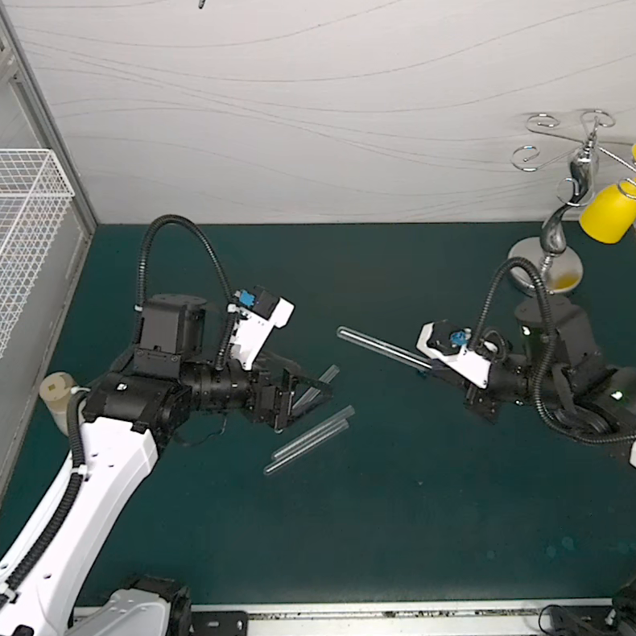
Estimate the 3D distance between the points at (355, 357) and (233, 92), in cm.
54.0
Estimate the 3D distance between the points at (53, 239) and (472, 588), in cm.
72.1
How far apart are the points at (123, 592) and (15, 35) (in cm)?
83.7
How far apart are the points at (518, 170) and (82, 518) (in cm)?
77.0
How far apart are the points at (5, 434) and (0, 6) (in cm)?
66.7
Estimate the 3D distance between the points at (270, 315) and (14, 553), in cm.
33.0
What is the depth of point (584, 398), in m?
0.576
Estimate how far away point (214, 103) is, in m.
1.054
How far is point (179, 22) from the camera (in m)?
0.926
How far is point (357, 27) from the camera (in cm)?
92.9
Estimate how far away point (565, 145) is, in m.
0.957
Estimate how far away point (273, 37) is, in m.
0.948
